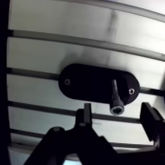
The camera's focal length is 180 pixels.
[INFO] estimated width of the black oval holder at [88, 85] (meters): 0.043
[INFO] longest extent of the black oval holder at [88, 85] (meters): 0.105
[INFO] depth reading for the black oval holder at [88, 85] (meters): 0.222
